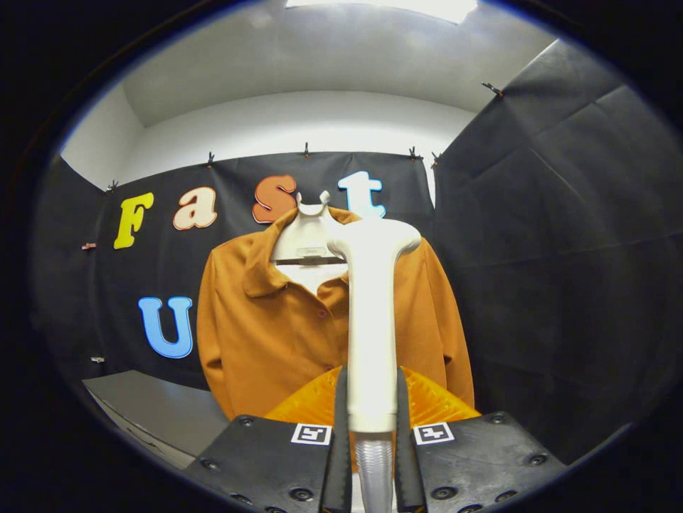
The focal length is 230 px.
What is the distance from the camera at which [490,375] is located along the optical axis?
0.563 metres

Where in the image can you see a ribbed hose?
[374,469]

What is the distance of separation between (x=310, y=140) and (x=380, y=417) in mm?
1293

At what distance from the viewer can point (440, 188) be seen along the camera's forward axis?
105.0 centimetres

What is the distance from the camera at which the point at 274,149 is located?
1044mm

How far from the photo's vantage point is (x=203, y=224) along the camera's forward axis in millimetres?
888

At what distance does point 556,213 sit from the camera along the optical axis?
0.376 m

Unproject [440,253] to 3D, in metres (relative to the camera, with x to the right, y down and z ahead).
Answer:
(0.461, -0.020, 1.027)

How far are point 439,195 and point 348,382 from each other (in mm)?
1148

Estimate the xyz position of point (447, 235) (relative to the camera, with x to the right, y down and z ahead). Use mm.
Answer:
(472, -113, 970)

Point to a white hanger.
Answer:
(306, 239)

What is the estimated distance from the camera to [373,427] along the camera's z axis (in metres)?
0.081

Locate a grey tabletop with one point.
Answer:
[148,414]

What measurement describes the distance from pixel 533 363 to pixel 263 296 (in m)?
0.680

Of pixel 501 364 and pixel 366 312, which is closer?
pixel 366 312

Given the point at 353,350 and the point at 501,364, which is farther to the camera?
the point at 501,364

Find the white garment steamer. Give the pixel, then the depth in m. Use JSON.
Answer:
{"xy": [371, 313], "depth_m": 0.130}

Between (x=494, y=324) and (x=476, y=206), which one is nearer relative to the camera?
(x=494, y=324)

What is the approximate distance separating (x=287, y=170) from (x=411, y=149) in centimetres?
70.4

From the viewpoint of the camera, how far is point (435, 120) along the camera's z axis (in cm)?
128.1

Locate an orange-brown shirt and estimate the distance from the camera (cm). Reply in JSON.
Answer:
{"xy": [269, 328], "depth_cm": 30.6}

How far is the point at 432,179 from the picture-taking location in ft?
3.722
